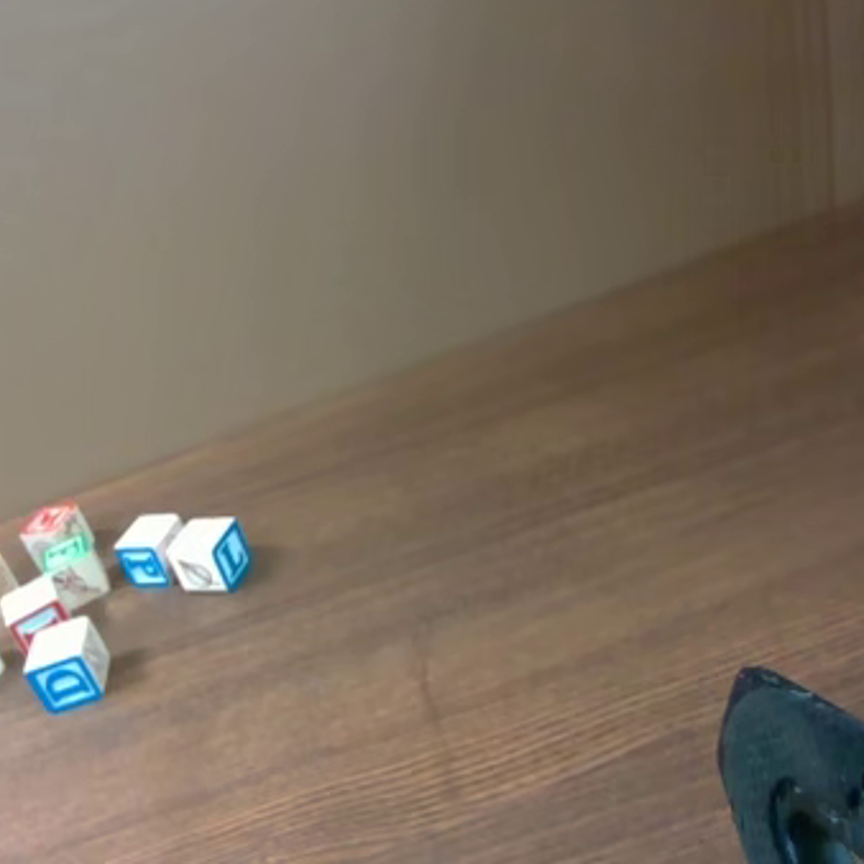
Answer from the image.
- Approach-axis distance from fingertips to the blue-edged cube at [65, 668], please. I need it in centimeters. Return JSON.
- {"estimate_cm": 23.9}
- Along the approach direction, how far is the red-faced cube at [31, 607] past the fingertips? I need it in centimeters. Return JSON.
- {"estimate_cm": 29.1}
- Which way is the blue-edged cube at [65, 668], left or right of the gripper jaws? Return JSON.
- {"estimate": "left"}
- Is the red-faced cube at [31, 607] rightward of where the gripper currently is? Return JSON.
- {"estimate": false}
